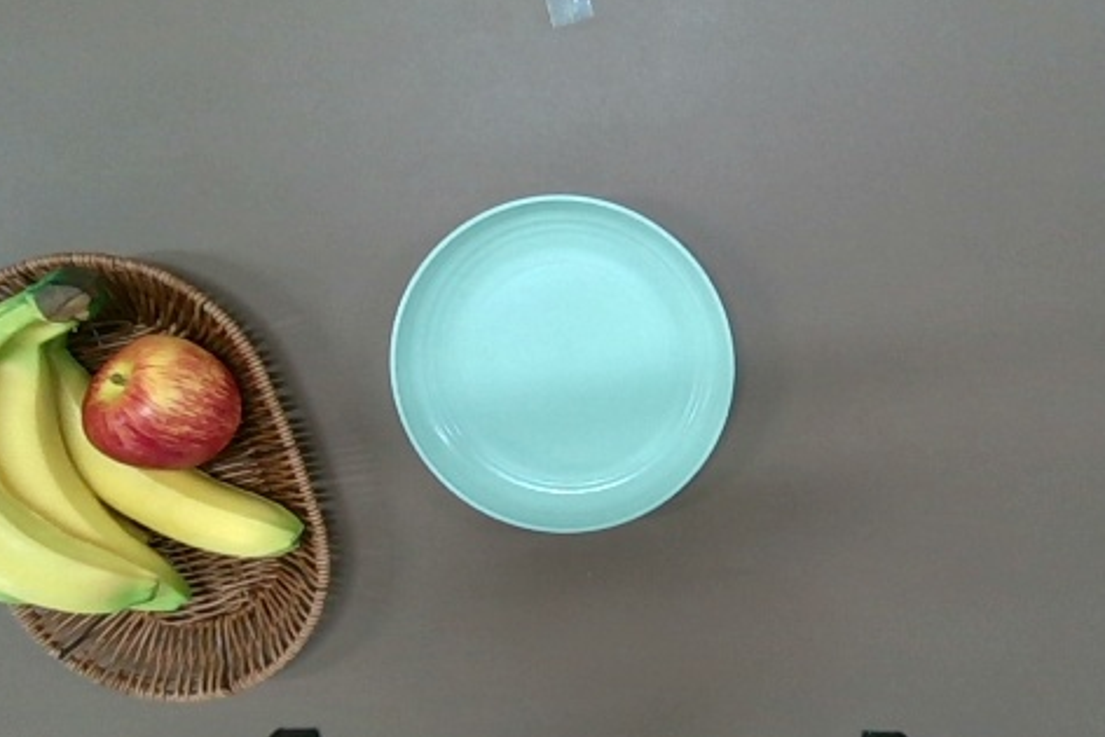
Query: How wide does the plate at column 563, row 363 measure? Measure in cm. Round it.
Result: 20 cm
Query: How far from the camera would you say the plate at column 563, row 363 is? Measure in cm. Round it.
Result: 54 cm
